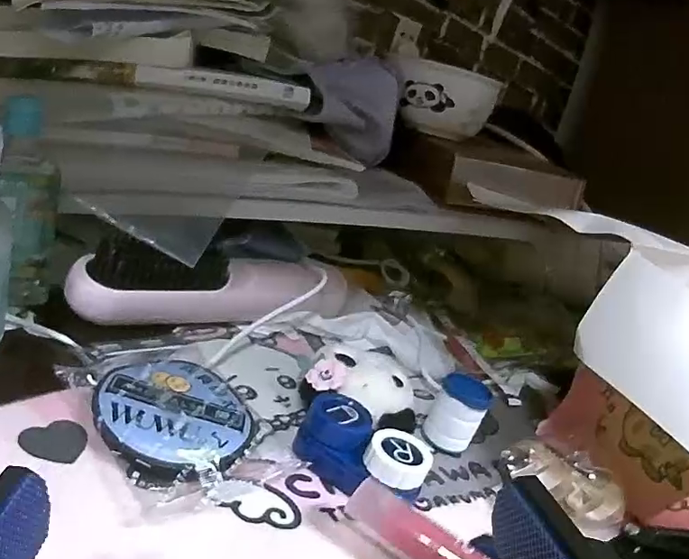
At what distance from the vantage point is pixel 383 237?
52.3 cm

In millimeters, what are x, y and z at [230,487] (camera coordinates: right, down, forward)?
(-45, 84, 211)

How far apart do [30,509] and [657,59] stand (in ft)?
3.128

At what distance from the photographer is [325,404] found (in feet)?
0.817

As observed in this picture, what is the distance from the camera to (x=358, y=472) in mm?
230

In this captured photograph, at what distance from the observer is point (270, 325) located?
0.346 metres

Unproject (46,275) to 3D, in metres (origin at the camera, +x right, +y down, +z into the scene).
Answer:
(-0.165, -0.004, 0.278)

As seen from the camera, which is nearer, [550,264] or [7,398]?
[7,398]

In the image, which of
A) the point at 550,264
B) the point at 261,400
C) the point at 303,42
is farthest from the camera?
the point at 550,264

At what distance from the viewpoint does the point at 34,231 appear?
0.876 feet

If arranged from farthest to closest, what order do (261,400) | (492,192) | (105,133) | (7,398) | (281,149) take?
(492,192) → (281,149) → (105,133) → (261,400) → (7,398)

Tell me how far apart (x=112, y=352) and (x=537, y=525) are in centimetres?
22.1

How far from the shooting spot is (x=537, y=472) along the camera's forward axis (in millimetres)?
271

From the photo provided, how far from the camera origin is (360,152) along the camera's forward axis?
466mm

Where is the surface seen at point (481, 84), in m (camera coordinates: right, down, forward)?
(0.120, -0.167, 0.448)

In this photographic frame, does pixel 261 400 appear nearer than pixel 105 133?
Yes

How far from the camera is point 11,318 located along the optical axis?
24.7cm

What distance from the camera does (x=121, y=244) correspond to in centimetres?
28.5

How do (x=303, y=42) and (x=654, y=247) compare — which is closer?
(x=654, y=247)

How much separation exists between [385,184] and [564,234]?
0.220m

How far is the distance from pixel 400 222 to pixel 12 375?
0.921ft

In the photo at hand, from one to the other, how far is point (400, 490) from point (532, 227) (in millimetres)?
323

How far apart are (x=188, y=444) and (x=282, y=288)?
0.159 meters
